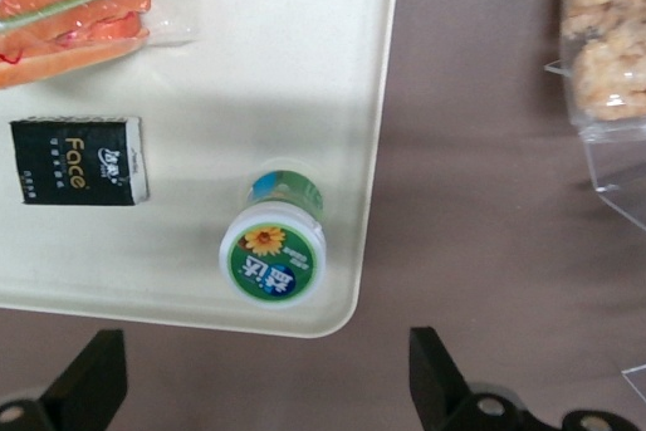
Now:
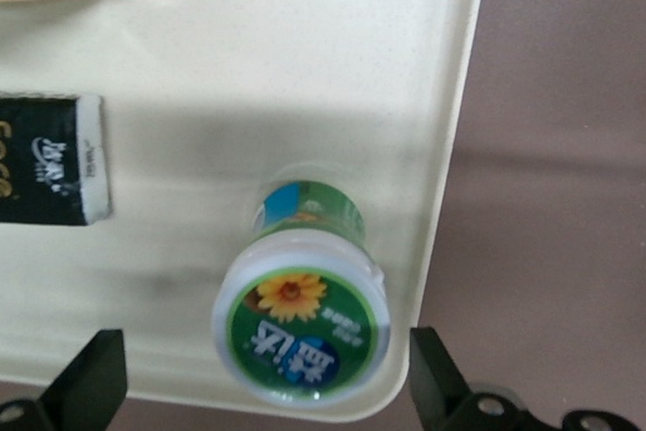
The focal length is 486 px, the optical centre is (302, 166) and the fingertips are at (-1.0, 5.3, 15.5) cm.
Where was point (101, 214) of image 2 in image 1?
[142, 197]
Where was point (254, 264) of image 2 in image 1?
[242, 222]
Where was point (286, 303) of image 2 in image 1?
[262, 244]
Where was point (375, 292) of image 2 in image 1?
[314, 237]
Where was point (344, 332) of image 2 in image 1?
[297, 261]
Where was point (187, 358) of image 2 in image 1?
[204, 297]
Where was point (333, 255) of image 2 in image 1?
[290, 216]
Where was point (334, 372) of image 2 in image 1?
[293, 286]
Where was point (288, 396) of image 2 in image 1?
[266, 301]
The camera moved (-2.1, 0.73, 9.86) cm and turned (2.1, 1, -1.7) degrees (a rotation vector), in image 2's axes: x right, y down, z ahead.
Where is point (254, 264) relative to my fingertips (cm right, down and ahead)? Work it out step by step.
In image 1: (242, 222)
Lens distortion: small
Corrected for the turn = (242, 222) rotated by (-2.1, -1, 1.7) degrees = (231, 238)
Shift in y = 238 − 264 = -26 px
Pixels from centre = 238 − 166 = 72 px
Depth = (focal length × move down − pixels from centre × move ahead) ÷ shift = (486 × 0.73 − 72 × 9.86) ÷ (-26) = (354.78 − 709.92) ÷ (-26) = -355.14 ÷ (-26) = 13.7 cm
Right of the camera = (x − centre x) × depth ÷ focal length = (254 − 302) × 13.7 ÷ 486 = -1.4 cm
Down from the camera = (y − centre y) × depth ÷ focal length = (264 − 166) × 13.7 ÷ 486 = 2.8 cm
From the fingertips = (right, down, depth) − fingertips = (-1.4, 2.8, 13.7) − (-1.0, 5.3, 15.5) = (-0.4, -2.5, -1.8) cm
Would closing now pinch that exact spot? no
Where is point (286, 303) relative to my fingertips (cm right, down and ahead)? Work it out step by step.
In image 1: (262, 244)
Lens distortion: small
Corrected for the turn = (262, 244) rotated by (-2.1, -1, 1.7) degrees = (251, 261)
Shift in y = 261 − 303 = -42 px
Pixels from centre = 261 − 166 = 95 px
Depth = (focal length × move down − pixels from centre × move ahead) ÷ shift = (486 × 0.73 − 95 × 9.86) ÷ (-42) = (354.78 − 936.7) ÷ (-42) = -581.92 ÷ (-42) = 13.9 cm
Right of the camera = (x − centre x) × depth ÷ focal length = (286 − 302) × 13.9 ÷ 486 = -0.5 cm
Down from the camera = (y − centre y) × depth ÷ focal length = (303 − 166) × 13.9 ÷ 486 = 3.9 cm
From the fingertips = (right, down, depth) − fingertips = (-0.5, 3.9, 13.9) − (-1.0, 5.3, 15.5) = (0.5, -1.4, -1.6) cm
Would closing now pinch that exact spot? maybe
